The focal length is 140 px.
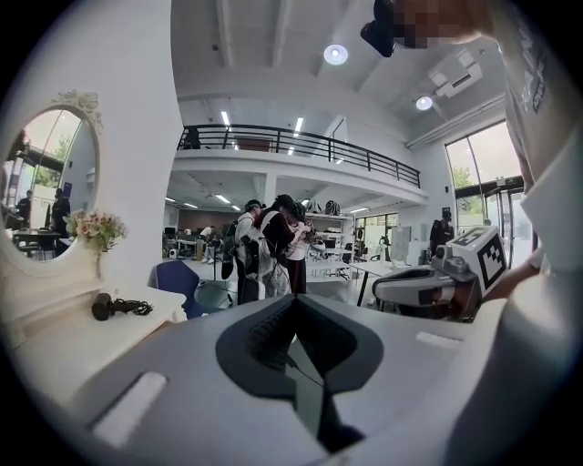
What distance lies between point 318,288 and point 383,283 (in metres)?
3.09

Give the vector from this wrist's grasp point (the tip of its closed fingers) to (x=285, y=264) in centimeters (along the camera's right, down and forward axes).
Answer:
(-8.1, 23.3, 106.0)

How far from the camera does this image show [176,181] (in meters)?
2.74

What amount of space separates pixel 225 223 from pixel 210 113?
153.71 inches

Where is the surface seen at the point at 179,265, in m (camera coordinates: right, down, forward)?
(-0.951, 0.284, 0.940)

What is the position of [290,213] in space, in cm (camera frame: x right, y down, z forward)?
(-3.6, -16.8, 126.9)

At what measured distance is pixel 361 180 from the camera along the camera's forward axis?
9.825 feet

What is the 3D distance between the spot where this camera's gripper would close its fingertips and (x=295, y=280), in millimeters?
1427

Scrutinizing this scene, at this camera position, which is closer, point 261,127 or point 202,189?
point 261,127

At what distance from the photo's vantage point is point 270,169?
2.54 meters

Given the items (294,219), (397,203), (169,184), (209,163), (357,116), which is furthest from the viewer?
(397,203)

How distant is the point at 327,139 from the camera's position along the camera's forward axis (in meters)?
2.94

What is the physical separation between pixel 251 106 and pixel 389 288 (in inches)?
201.26

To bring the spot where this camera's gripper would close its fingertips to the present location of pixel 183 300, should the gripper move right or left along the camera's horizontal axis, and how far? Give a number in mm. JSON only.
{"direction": "left", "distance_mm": 550}

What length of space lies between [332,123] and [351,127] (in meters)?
0.62

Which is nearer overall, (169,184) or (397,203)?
(169,184)

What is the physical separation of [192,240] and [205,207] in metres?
1.44

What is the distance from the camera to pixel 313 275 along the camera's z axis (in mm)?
3479

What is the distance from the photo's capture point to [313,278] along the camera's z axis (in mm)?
3392

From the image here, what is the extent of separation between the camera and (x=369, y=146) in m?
3.44

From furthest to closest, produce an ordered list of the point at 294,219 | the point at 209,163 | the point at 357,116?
the point at 357,116, the point at 209,163, the point at 294,219

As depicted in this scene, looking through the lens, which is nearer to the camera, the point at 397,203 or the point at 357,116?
the point at 357,116

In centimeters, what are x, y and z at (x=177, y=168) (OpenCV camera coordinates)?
(-241.4, -129.9, 219.7)

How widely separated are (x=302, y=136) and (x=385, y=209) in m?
4.30

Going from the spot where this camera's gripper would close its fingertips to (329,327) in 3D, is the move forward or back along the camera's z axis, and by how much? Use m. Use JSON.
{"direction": "back", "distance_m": 0.047}

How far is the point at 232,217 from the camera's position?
5.23 metres

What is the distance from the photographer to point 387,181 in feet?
10.30
